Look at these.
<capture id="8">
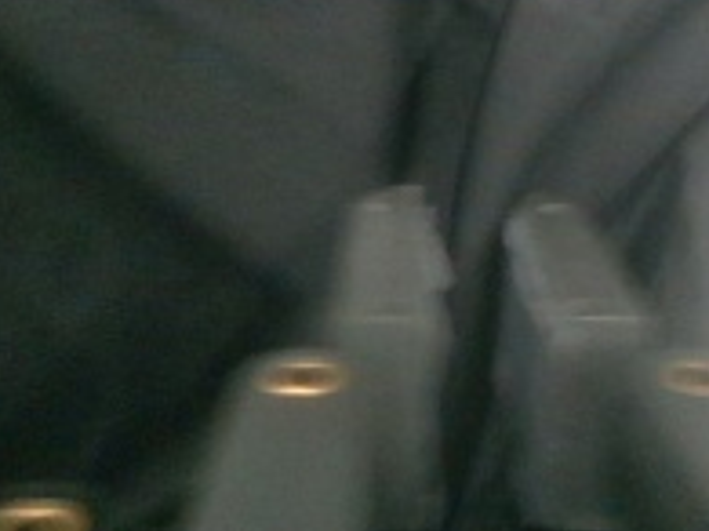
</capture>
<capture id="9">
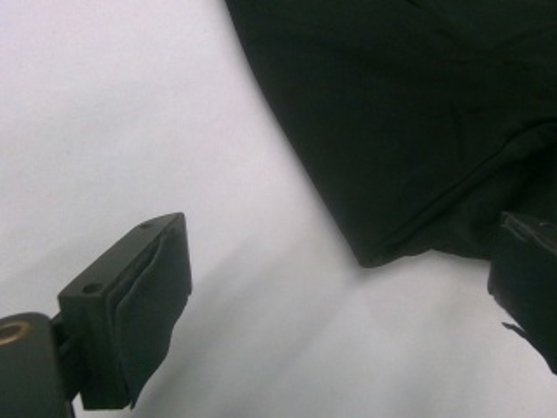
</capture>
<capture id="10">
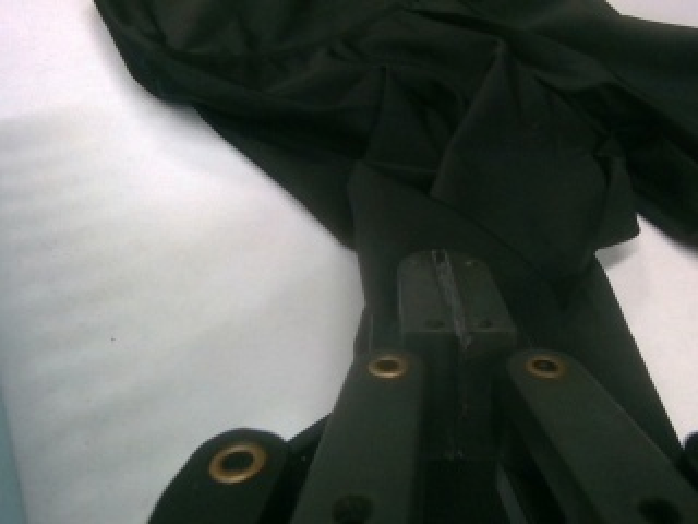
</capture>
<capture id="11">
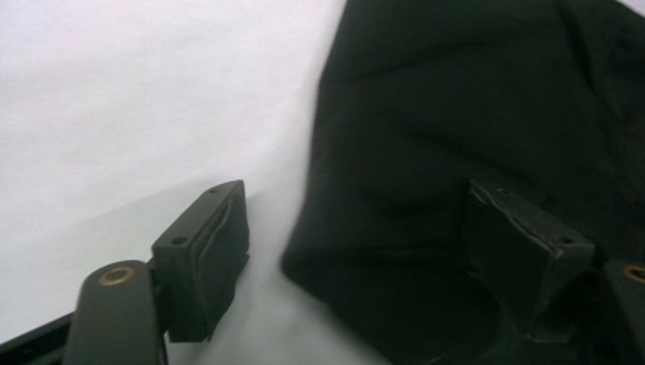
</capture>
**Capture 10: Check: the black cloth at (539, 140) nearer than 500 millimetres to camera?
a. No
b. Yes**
b

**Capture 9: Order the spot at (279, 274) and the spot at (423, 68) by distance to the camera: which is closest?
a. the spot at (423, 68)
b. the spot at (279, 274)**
b

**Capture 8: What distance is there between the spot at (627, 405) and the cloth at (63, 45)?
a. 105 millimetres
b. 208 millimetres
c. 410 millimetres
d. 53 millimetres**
a

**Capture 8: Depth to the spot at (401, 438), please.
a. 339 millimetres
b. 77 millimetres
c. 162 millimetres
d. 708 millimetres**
b

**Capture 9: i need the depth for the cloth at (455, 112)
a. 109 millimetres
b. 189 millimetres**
b

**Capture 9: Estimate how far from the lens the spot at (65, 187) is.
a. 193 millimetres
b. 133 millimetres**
b

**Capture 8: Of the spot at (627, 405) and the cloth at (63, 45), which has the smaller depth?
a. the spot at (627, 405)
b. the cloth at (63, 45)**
a

